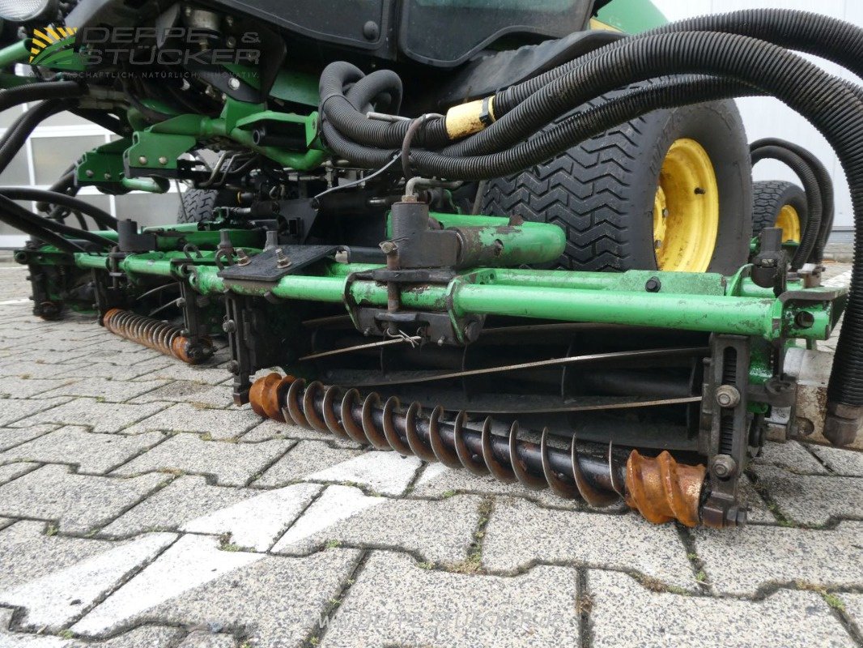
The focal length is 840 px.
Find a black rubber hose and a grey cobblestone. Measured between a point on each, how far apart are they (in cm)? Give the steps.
Black rubber hose: at (576, 124), depth ≈ 103.4 cm
Grey cobblestone: at (387, 526), depth ≈ 91.7 cm
Gap across the image ≈ 52.0 cm
Depth gap = 103.4 - 91.7 = 11.7 cm
Straight-line distance = sqrt(gap across the image^2 + depth gap^2) = sqrt(52.0^2 + 11.7^2) = 53.3 cm
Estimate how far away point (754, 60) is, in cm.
88.3
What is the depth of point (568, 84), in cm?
97.1
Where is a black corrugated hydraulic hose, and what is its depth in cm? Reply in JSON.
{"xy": [363, 124], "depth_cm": 113.1}
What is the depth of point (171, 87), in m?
1.514
